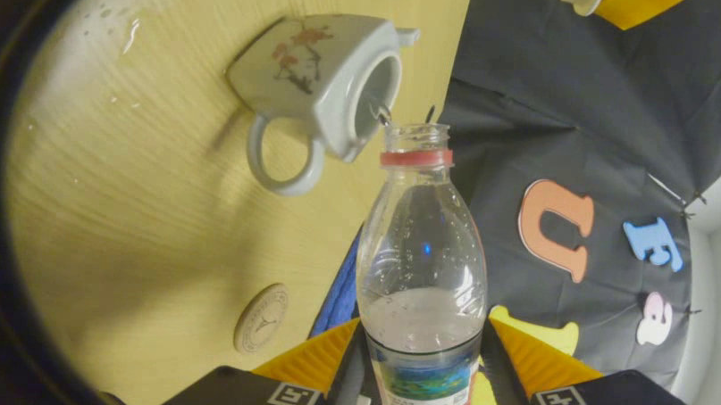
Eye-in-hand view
Question: Depth-wise, pixel (424, 291) or pixel (632, 311): which comes first?
(A) pixel (424, 291)
(B) pixel (632, 311)
Answer: (A) pixel (424, 291)

Question: So how far away from us is pixel (431, 201) in this picture?
(A) 0.229 m
(B) 0.104 m
(C) 0.047 m
Answer: (B) 0.104 m

Question: camera to pixel (611, 332) distance pls
(A) 0.548 m
(B) 1.706 m
(C) 0.800 m
(D) 1.169 m
Answer: (A) 0.548 m

Question: Estimate how far from the lens pixel (460, 103) is.
(A) 0.948 m
(B) 1.972 m
(C) 0.456 m
Answer: (A) 0.948 m

Question: Pixel (398, 342) is how far from the camera?
(A) 0.199 m
(B) 0.751 m
(C) 0.387 m
(D) 0.102 m
Answer: (D) 0.102 m

Question: Is pixel (481, 117) in excess of 0.5 m from the lens?
(A) No
(B) Yes
Answer: (B) Yes

Question: Not the pixel distance, the real one: how far is pixel (632, 311) from pixel (481, 117)?
(A) 5.400 m
(B) 1.769 m
(C) 3.090 m
(D) 1.012 m
Answer: (D) 1.012 m

Question: Estimate the true distance between pixel (611, 332) and pixel (431, 201).
(A) 0.578 m
(B) 0.338 m
(C) 0.987 m
Answer: (C) 0.987 m

